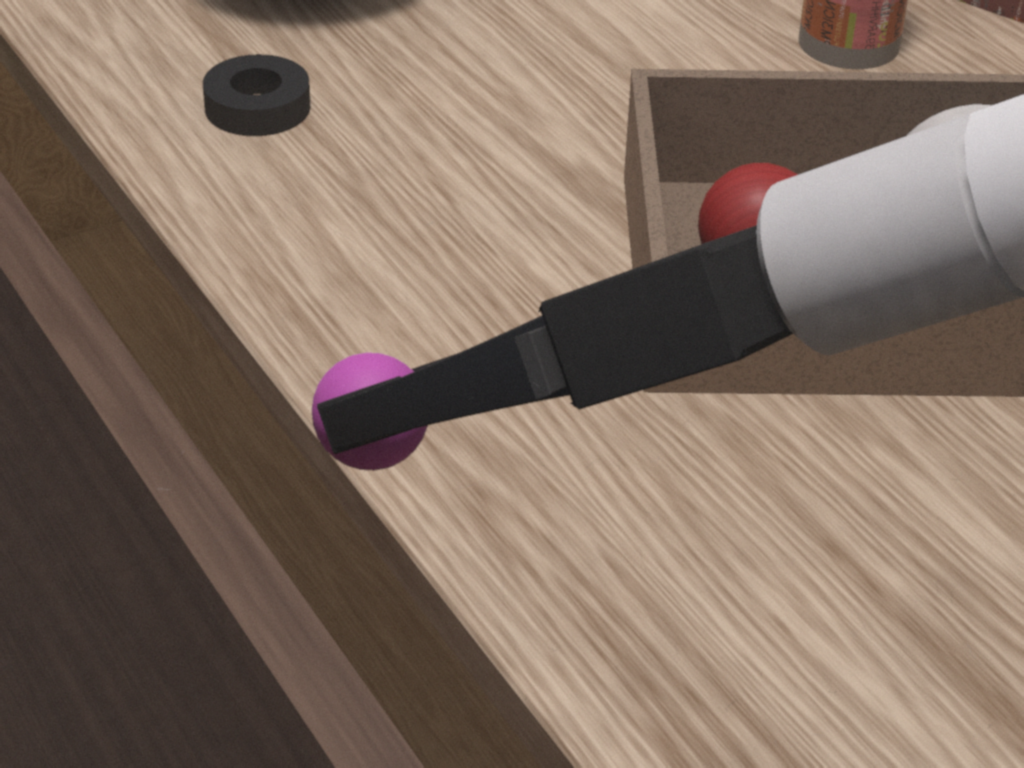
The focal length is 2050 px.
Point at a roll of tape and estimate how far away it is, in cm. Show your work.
Pixel: (249, 108)
Endpoints: (204, 99), (309, 90)
Size in pixels = sqrt((309 - 204)^2 + (99 - 90)^2) = 105 px
True size ≈ 6.4 cm
Depth = focal length * true size / size in pixels = 2050 * 6.4 / 105 = 125.0 cm
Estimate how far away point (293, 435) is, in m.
1.067
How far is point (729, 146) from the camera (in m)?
1.197
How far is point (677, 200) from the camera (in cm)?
119.8
